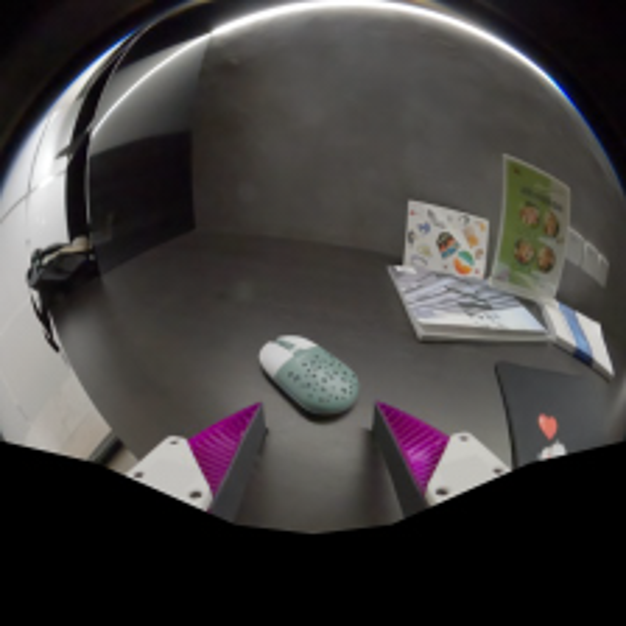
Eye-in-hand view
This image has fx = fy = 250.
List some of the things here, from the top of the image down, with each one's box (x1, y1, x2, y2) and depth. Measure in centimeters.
1. white illustrated card: [402, 201, 489, 277], 46.7 cm
2. white book: [388, 265, 551, 341], 34.7 cm
3. green and white computer mouse: [260, 335, 358, 416], 21.6 cm

